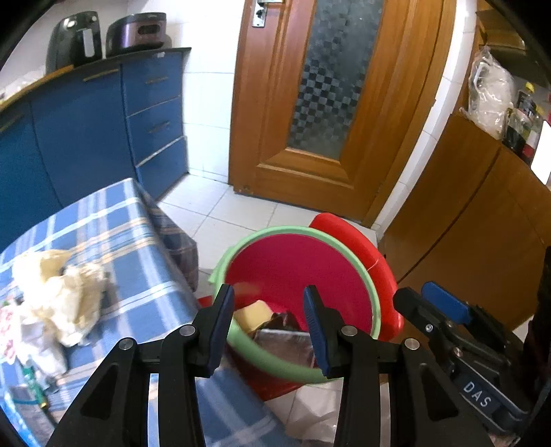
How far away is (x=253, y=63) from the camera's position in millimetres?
635

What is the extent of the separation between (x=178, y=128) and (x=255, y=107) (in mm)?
462

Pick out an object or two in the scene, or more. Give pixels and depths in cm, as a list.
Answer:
- bench (138, 248): 20.5 cm

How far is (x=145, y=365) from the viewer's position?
0.201 feet

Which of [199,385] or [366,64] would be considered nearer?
[199,385]

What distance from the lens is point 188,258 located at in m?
0.481

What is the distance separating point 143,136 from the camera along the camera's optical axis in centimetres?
73.8

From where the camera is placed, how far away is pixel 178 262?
1.469ft

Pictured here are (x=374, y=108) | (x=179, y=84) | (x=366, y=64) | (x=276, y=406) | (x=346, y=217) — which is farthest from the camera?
(x=346, y=217)

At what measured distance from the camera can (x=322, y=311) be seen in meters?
0.093

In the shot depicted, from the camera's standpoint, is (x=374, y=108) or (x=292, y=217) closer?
(x=374, y=108)

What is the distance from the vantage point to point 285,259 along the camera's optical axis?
384 millimetres

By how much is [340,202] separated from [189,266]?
833 millimetres

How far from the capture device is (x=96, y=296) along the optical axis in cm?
13.1

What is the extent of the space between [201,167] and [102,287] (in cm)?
115.6

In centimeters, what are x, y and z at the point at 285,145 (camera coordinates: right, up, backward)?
(6.8, 40.6, -89.6)

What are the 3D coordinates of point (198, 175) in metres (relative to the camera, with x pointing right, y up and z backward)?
(-0.442, 0.370, -1.220)

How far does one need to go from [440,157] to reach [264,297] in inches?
30.48
